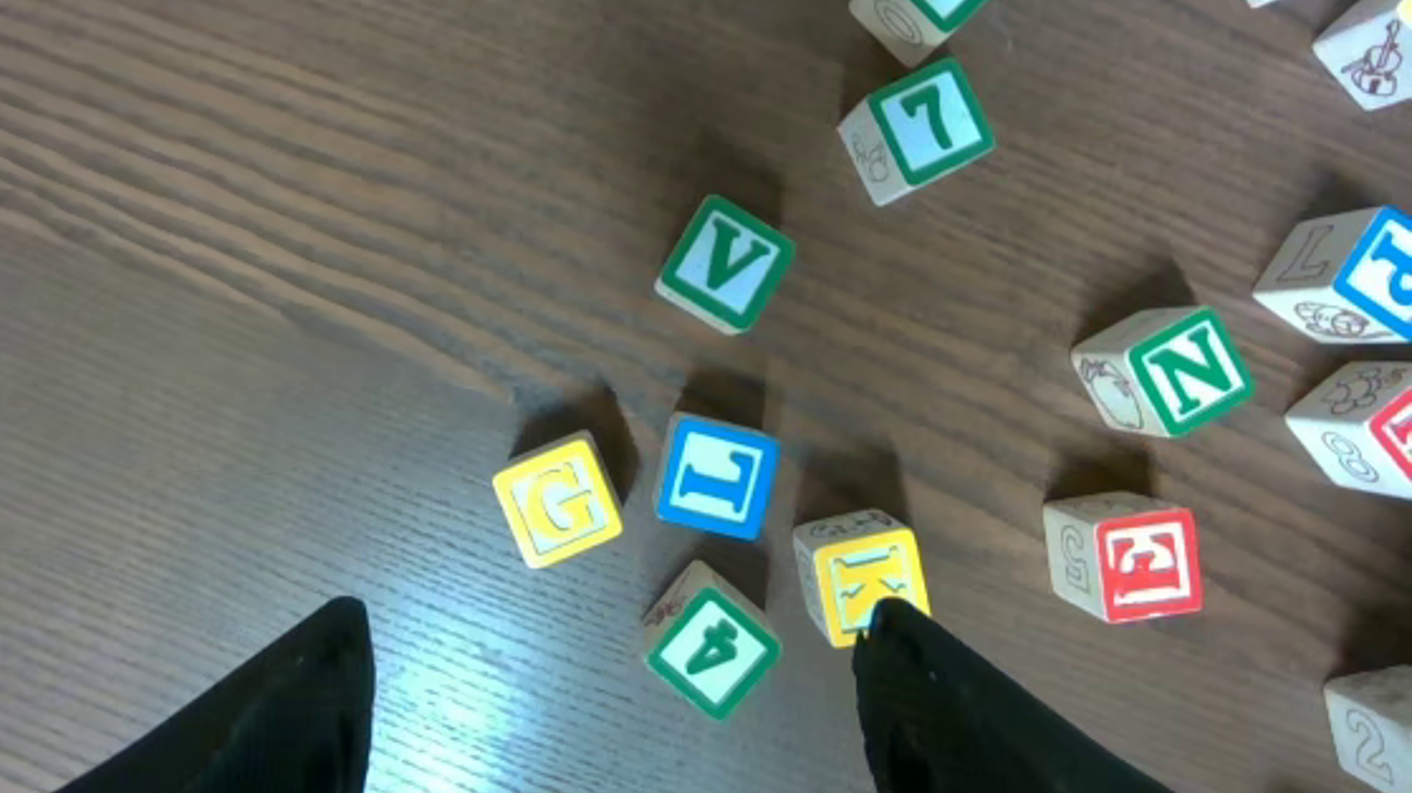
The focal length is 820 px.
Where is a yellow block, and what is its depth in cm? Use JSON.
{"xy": [556, 493], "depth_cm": 23.7}
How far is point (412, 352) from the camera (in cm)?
26.7
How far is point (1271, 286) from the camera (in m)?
0.26
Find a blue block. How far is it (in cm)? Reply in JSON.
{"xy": [718, 471], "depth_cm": 23.7}
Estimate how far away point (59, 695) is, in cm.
26.8
